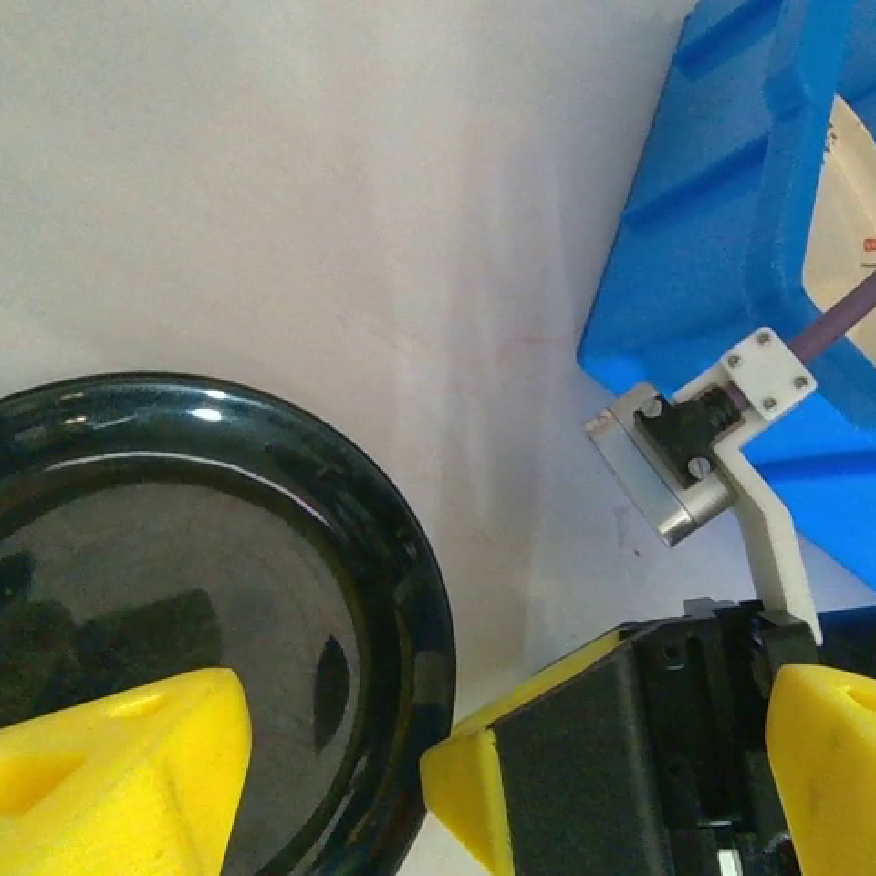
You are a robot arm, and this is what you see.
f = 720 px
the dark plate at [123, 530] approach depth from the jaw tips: 7 centimetres
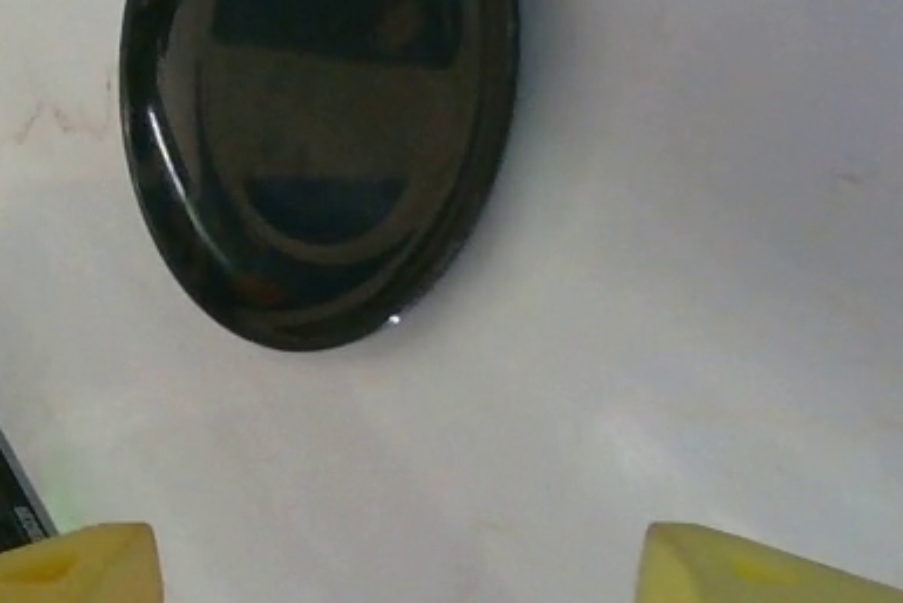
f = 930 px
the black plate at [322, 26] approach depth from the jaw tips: 17 centimetres
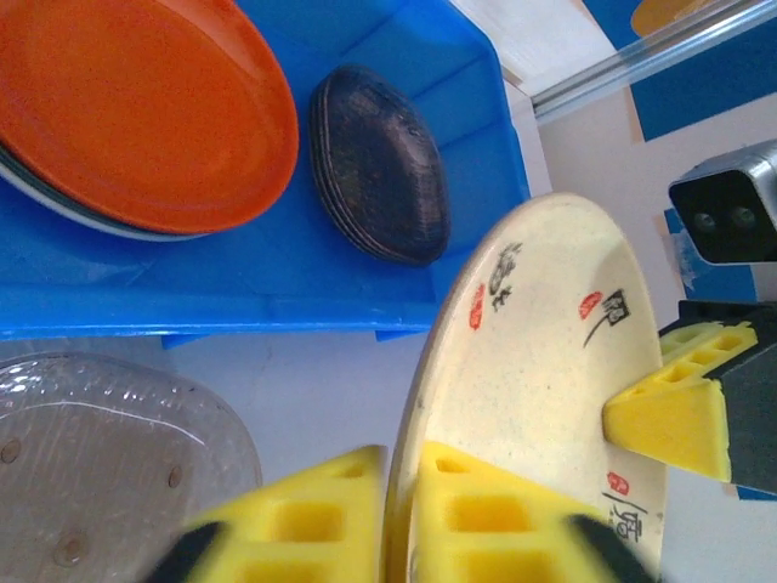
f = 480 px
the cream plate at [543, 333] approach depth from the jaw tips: 6 centimetres
